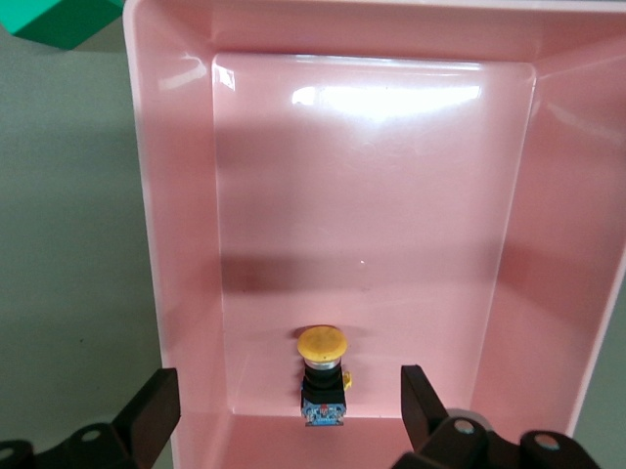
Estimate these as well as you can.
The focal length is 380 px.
Question: How far is the green cube from the tool's pointing line, up or down, in the wrist camera image in m? Roughly is fine.
Answer: up: 0.17 m

Question: In the wrist cam view, is the pink tray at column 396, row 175 up or down from where the gripper points, and by how much in m? Roughly is fine.
Answer: up: 0.09 m

Question: Can you confirm the green cube lies to the right of the end effector? Answer yes or no.
Answer: no

